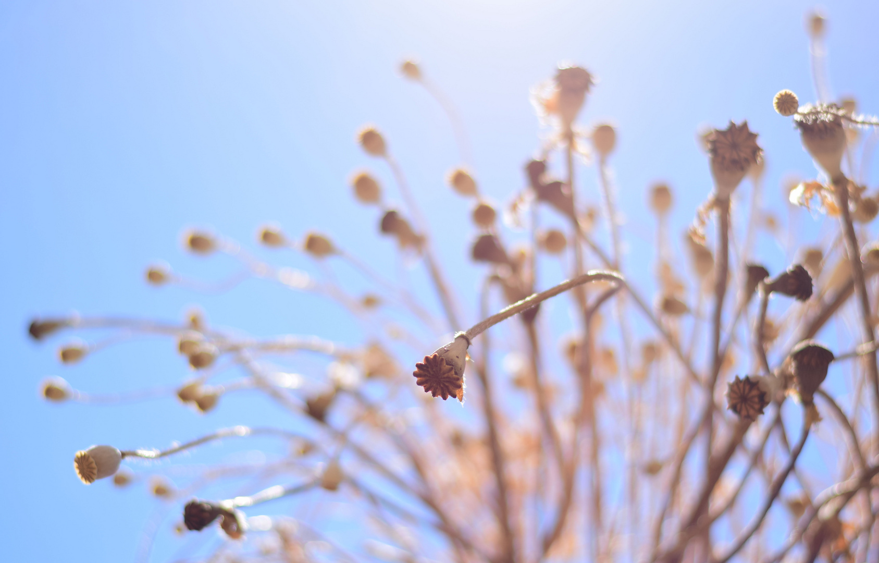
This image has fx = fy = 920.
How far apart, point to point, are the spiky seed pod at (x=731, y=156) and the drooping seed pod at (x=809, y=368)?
2.1 inches

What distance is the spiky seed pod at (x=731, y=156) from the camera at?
8.5 inches

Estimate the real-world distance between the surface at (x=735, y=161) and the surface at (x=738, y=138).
0.2 inches

